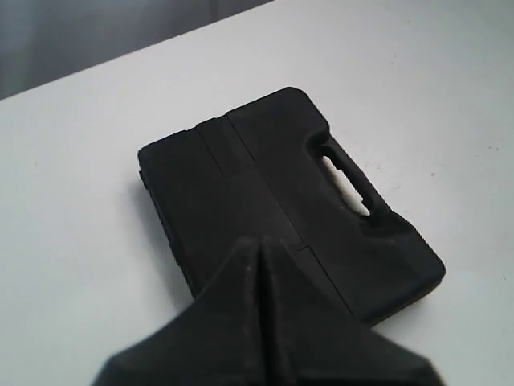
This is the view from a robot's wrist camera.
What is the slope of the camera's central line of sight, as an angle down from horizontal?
~61 degrees
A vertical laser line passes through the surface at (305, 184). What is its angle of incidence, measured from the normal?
~1 degree
